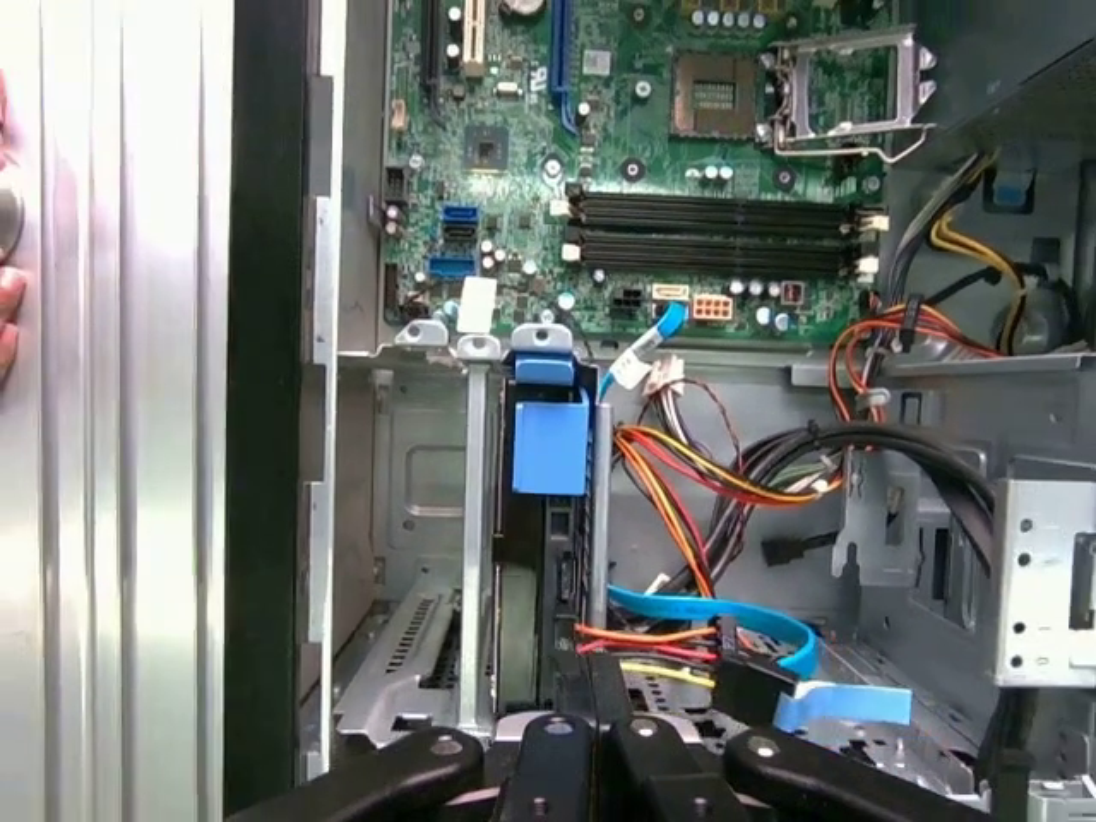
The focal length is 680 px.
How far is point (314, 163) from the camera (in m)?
0.18
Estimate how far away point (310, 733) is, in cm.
18.6
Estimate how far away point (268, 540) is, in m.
0.18
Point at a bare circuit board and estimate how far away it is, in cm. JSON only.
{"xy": [579, 161], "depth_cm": 32.8}
